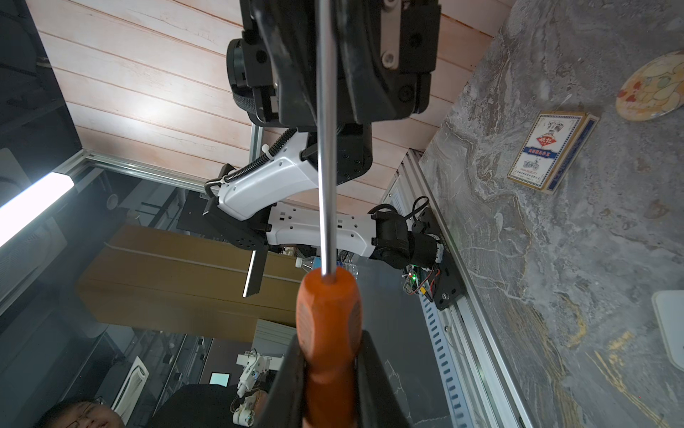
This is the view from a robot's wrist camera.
Q: What is the distance between the camera and the surface at (565, 31) (metres)? Use a full sentence.
A: The camera sees the surface at (565, 31) at a depth of 0.323 metres.
Q: What is the distance between the camera and the surface at (544, 75) (metres)? Use a full sentence.
A: The camera sees the surface at (544, 75) at a depth of 0.340 metres.
Q: What is the distance between the camera and the surface at (605, 67) (metres)? Use a full sentence.
A: The camera sees the surface at (605, 67) at a depth of 0.271 metres.
Q: What is the distance between the camera and the surface at (496, 121) (metres)? Use a full sentence.
A: The camera sees the surface at (496, 121) at a depth of 0.407 metres.
Q: What is the distance between the camera and the surface at (518, 199) (metres)? Use a full sentence.
A: The camera sees the surface at (518, 199) at a depth of 0.340 metres.
Q: What is the distance between the camera and the surface at (417, 312) (metres)? Use a full sentence.
A: The camera sees the surface at (417, 312) at a depth of 0.501 metres.
